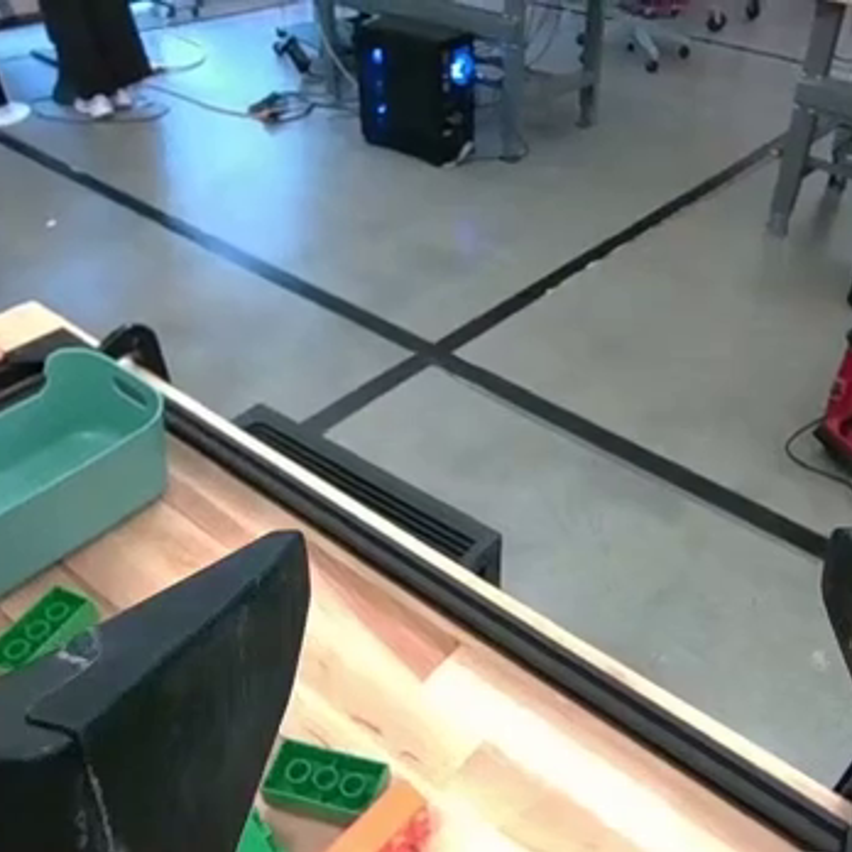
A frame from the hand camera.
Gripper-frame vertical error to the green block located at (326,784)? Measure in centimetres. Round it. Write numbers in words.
down: twenty-eight centimetres
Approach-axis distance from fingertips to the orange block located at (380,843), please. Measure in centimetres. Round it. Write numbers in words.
twenty-one centimetres
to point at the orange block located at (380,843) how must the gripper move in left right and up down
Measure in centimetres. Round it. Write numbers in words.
left: eight centimetres, then down: twenty-eight centimetres
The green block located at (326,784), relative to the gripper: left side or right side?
left
